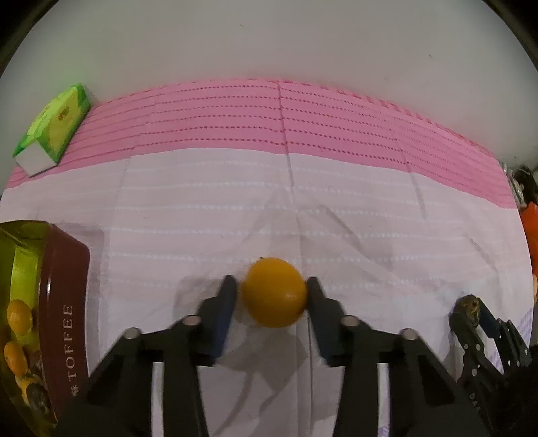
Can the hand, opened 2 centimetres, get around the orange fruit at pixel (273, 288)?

No.

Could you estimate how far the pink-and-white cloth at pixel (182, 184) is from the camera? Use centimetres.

~15.2 centimetres.

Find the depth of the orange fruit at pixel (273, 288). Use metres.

~0.099 metres.

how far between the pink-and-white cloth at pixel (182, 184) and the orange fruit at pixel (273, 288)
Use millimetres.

~110 millimetres.

